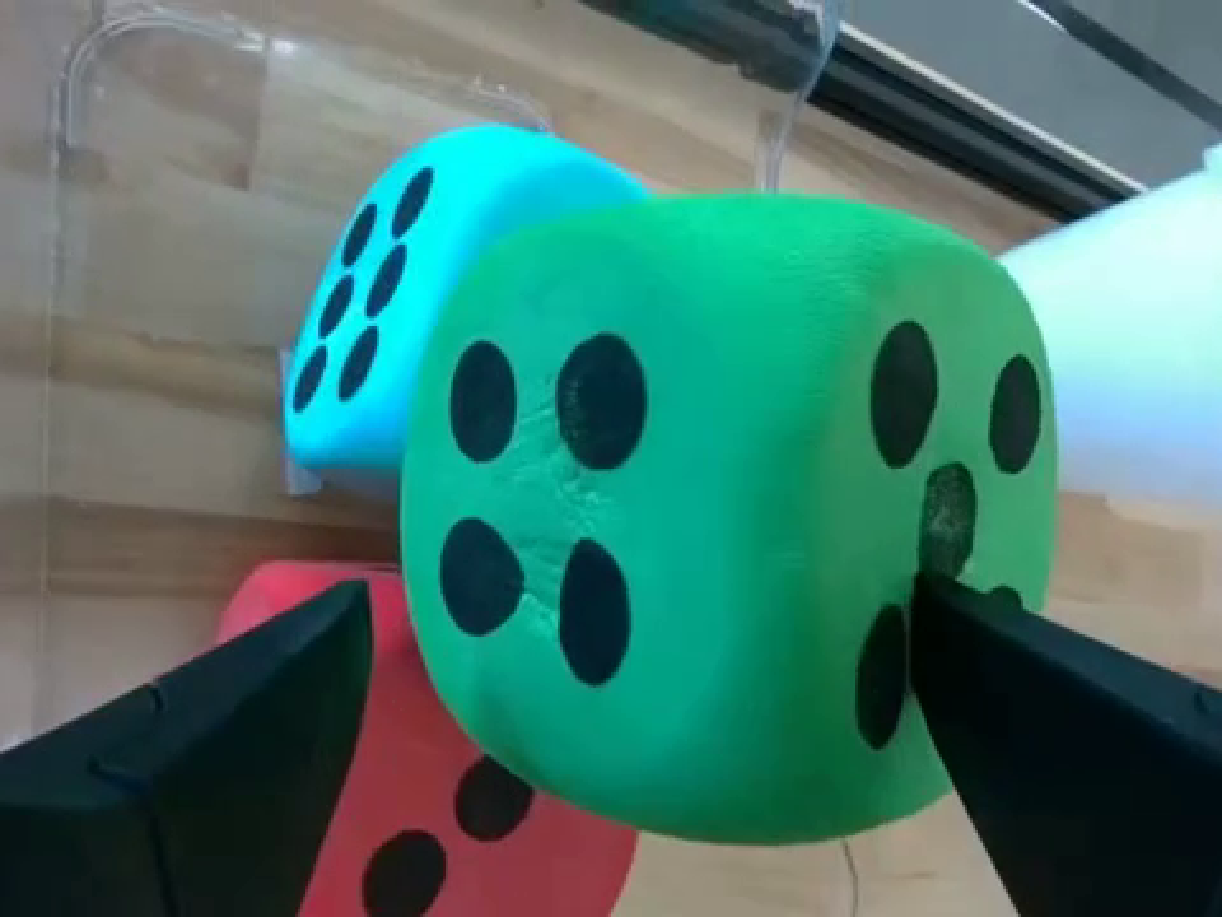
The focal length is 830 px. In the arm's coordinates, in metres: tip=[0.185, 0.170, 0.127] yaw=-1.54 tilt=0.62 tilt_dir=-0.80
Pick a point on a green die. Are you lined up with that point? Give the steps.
Green die: pixel (726, 520)
Spot straight below the gripper: (643, 610)
Error right in the image: about -0.003 m
Error up in the image: about 0.012 m
Image right, in the arm's axes = (cos(yaw), sin(yaw)) = (cos(-1.54), sin(-1.54)) = (0.031, -1.000)
Image up, in the arm's axes = (-sin(yaw), cos(yaw)) = (1.000, 0.031)
Move = error right * image right + error up * image up = -0.003 * (0.031, -1.000) + 0.012 * (1.000, 0.031) = (0.012, 0.003) m
Goal = tip + move = (0.185, 0.170) + (0.012, 0.003) = (0.197, 0.173) m
Length of the move = sqrt(0.012^2 + 0.003^2) = 0.012 m
Lined up (within 0.02 m)? 0.012 < 0.02, so yes
